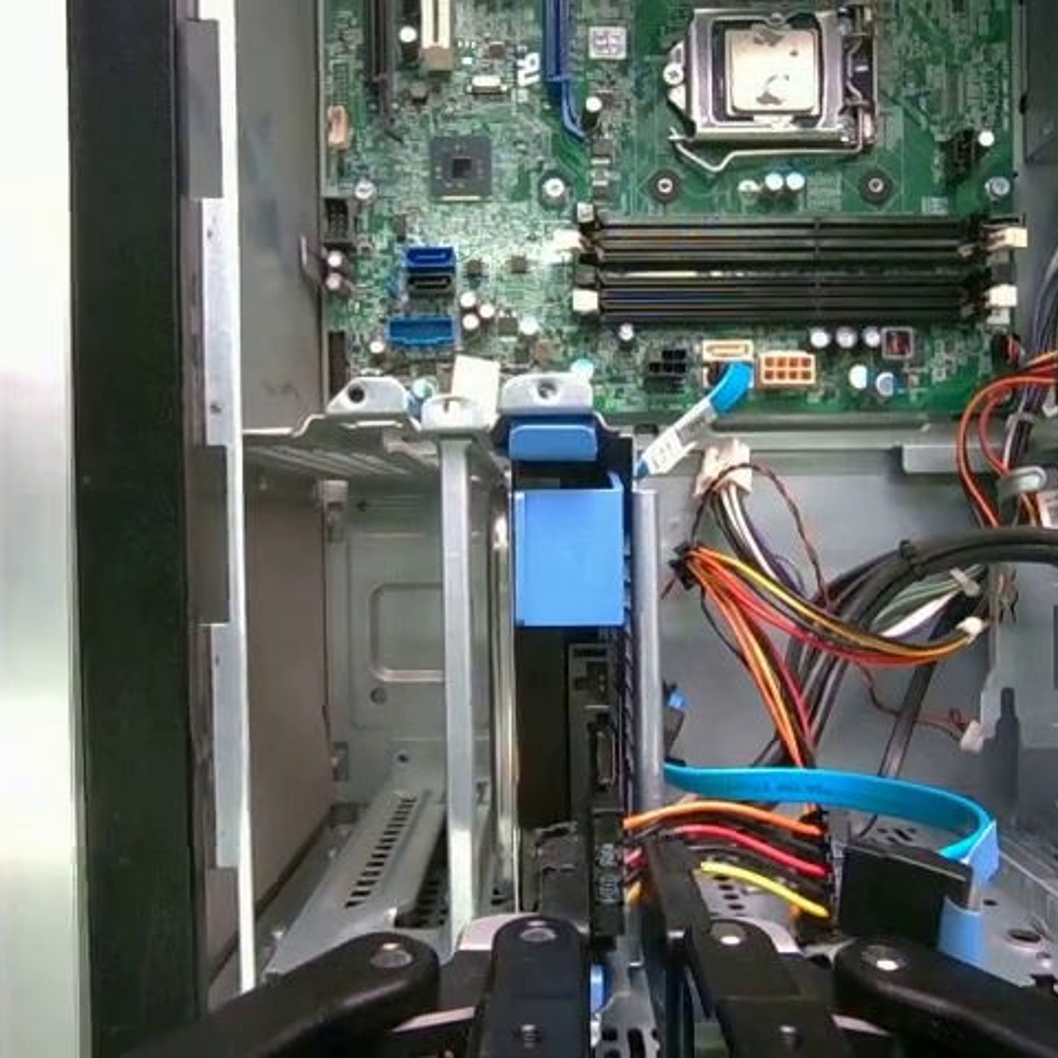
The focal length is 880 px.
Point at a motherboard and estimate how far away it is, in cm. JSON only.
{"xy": [635, 197], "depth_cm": 31.0}
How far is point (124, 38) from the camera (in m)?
0.151
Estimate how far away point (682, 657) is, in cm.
32.5
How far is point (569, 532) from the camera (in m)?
0.169
